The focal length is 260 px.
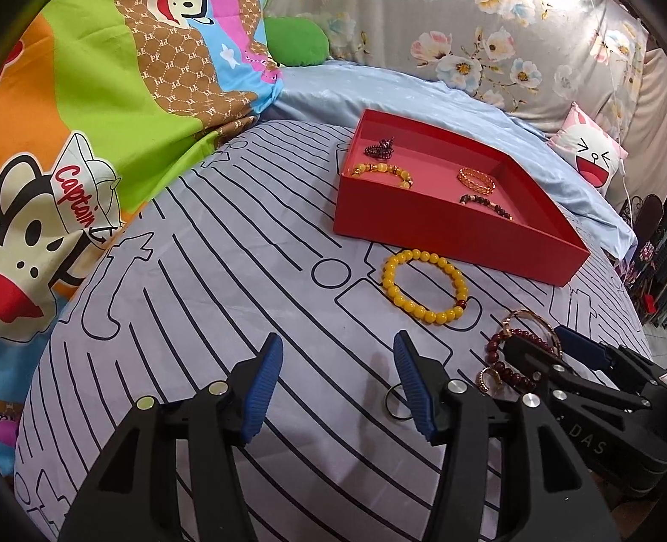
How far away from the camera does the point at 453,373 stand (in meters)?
0.13

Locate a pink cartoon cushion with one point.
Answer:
[592, 154]

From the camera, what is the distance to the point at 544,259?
0.560 ft

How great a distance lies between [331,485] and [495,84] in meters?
1.44

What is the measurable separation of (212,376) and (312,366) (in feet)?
0.17

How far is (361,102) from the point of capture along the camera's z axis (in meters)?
0.42

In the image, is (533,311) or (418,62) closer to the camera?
(533,311)

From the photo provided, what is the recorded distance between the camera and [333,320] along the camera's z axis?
0.15 meters

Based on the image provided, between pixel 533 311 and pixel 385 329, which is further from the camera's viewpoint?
pixel 533 311

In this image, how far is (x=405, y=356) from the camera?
0.333 feet

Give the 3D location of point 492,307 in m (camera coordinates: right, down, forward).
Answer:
(0.117, 0.027, 0.167)

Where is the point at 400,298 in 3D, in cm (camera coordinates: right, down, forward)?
(4.1, 1.7, 15.7)

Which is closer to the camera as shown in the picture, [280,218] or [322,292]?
[322,292]

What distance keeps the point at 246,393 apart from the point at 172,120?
1.081 feet

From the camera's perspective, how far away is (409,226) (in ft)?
0.58

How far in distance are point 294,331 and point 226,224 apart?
0.338ft

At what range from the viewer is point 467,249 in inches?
7.16

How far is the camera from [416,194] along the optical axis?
0.513ft

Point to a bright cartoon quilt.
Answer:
[81,119]

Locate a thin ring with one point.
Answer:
[394,407]
